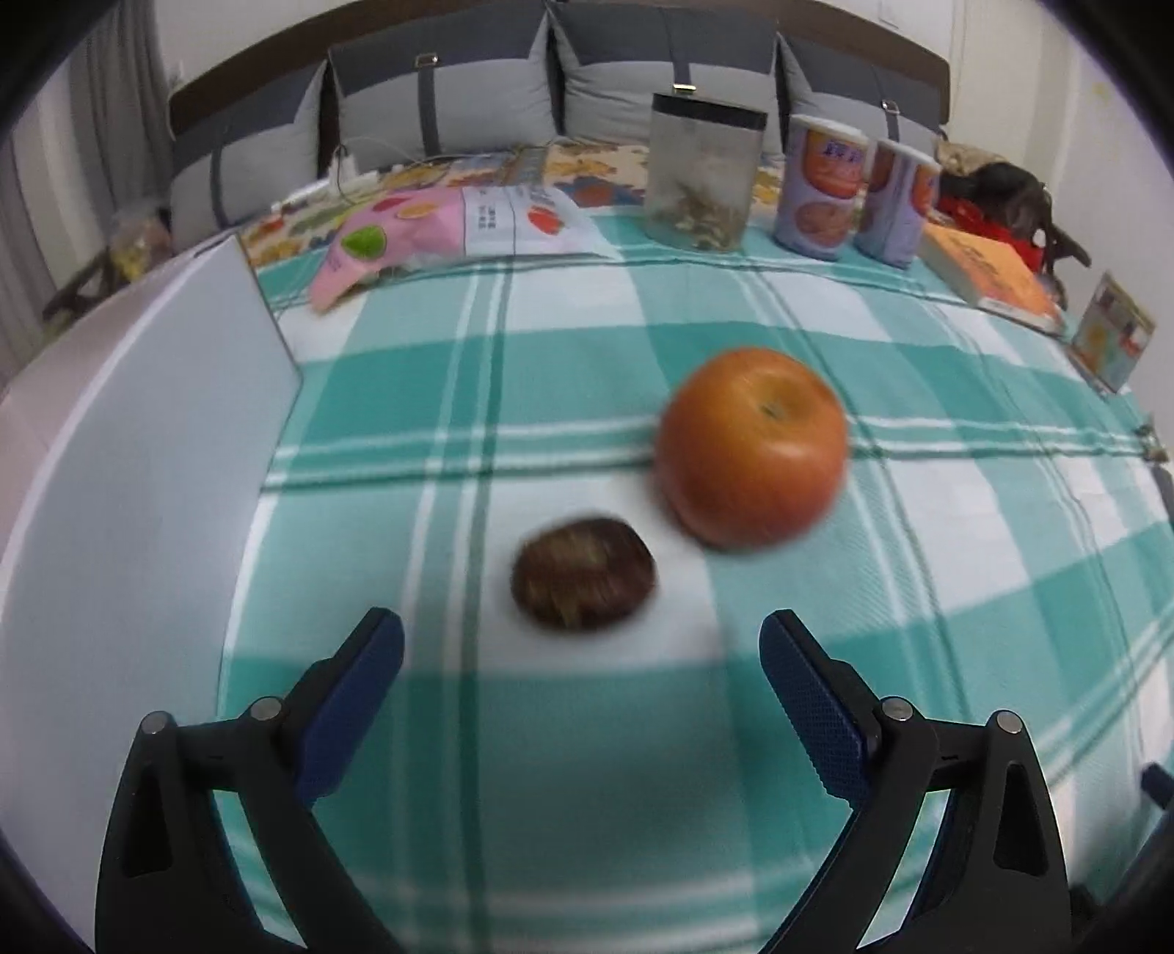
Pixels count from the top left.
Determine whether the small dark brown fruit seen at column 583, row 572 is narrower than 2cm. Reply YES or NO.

NO

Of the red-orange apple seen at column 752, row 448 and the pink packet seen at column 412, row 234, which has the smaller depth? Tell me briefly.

Closer: the red-orange apple

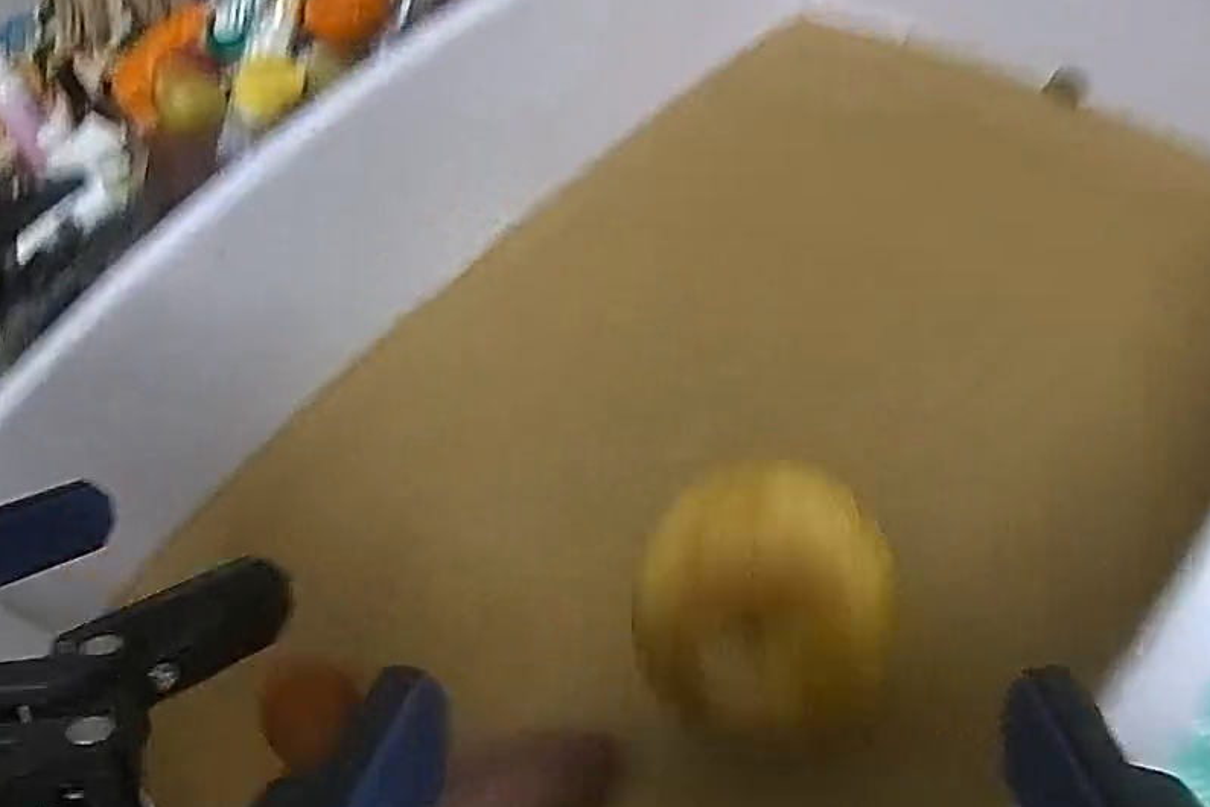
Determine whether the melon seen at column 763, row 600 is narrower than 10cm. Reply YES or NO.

YES

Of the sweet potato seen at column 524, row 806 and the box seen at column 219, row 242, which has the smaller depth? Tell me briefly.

Closer: the sweet potato

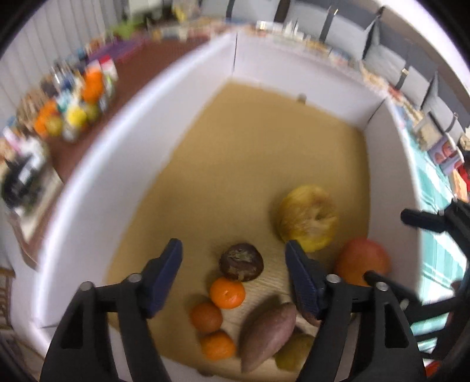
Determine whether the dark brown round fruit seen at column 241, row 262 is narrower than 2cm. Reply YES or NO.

NO

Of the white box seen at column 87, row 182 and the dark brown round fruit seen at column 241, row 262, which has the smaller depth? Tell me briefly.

Closer: the white box

